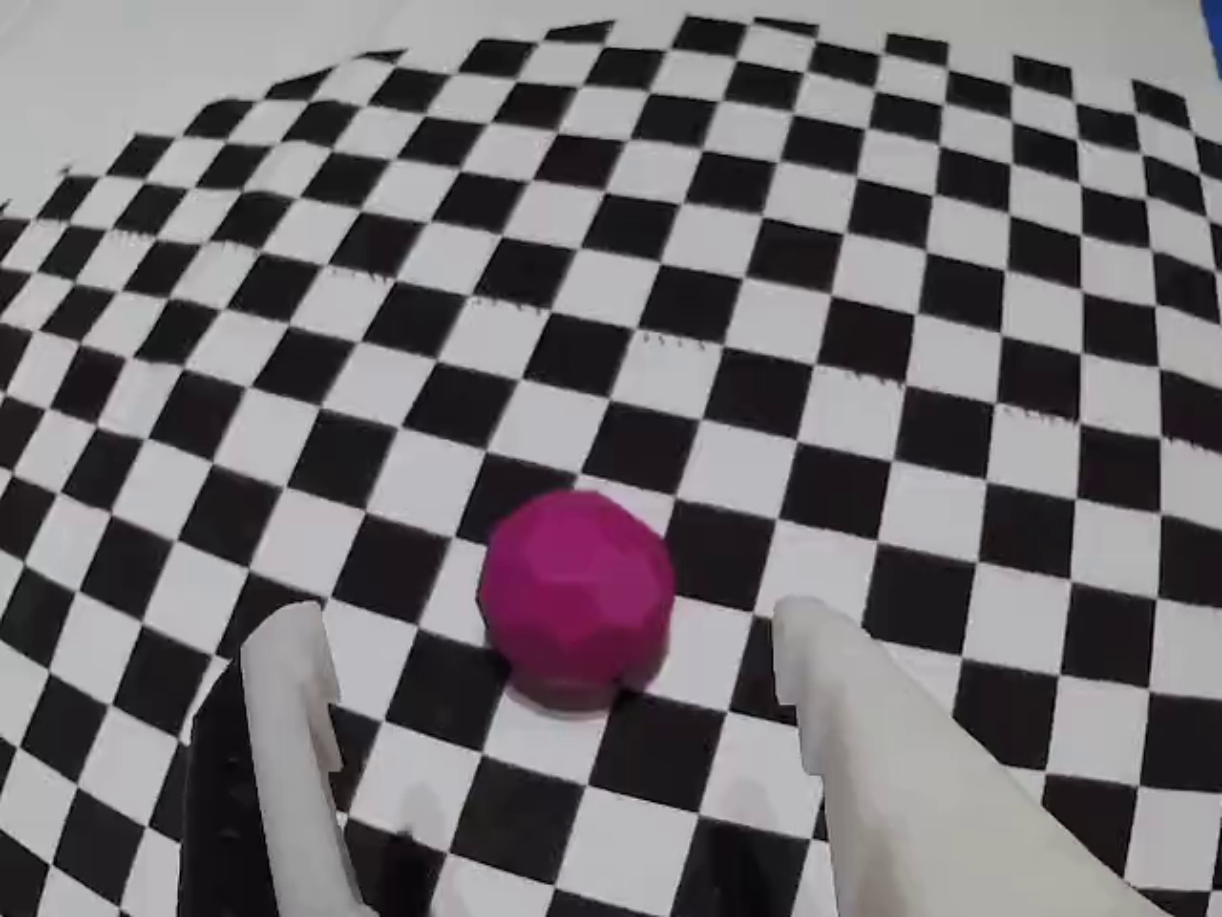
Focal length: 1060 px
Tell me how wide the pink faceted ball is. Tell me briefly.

From the image, the width of the pink faceted ball is estimated at 32 millimetres.

